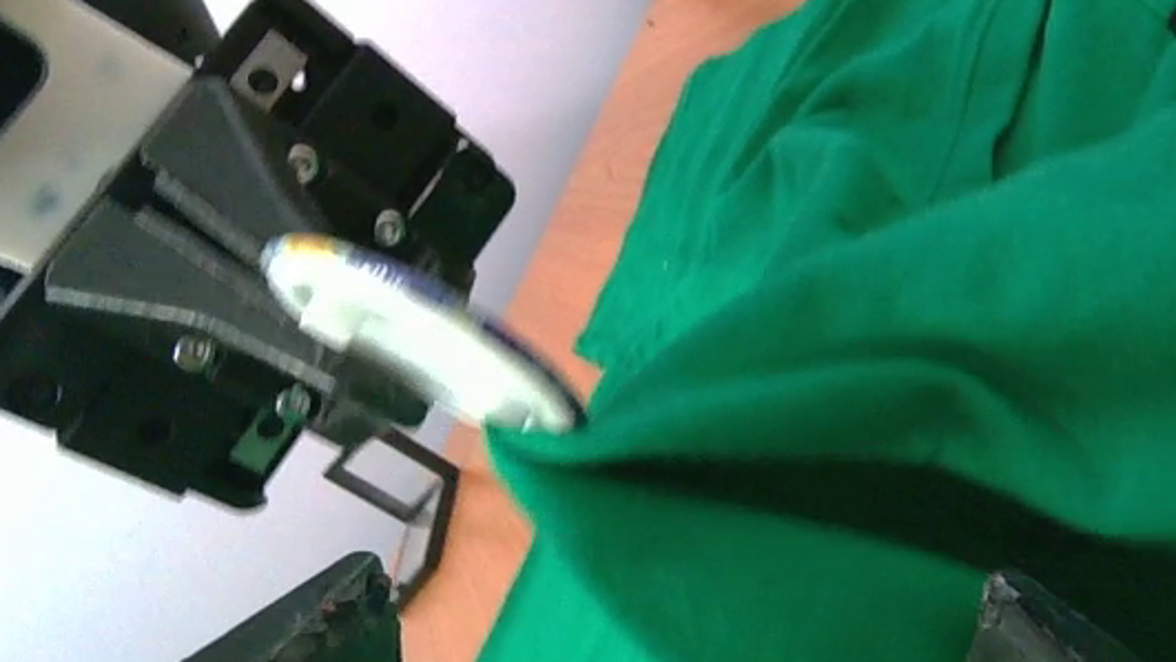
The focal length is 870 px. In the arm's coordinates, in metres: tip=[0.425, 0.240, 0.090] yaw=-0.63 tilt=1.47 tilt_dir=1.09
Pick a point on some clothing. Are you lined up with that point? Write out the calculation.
Clothing: pixel (999, 348)
Going straight down, the gripper lands at: (762, 624)
Error right in the image ≈ 0.031 m
Error up in the image ≈ 0.031 m
Image right, in the arm's axes = (cos(yaw), sin(yaw)) = (cos(-0.63), sin(-0.63)) = (0.808, -0.589)
Image up, in the arm's axes = (-sin(yaw), cos(yaw)) = (0.589, 0.808)
Move = error right · image right + error up · image up = 0.031 · (0.808, -0.589) + 0.031 · (0.589, 0.808) = (0.043, 0.007) m
Goal = tip + move = (0.425, 0.240) + (0.043, 0.007) = (0.468, 0.247) m
Length of the move = √(0.043² + 0.007²) = 0.044 m
Lined up (within 0.02 m)? 0.044 ≥ 0.02, so no
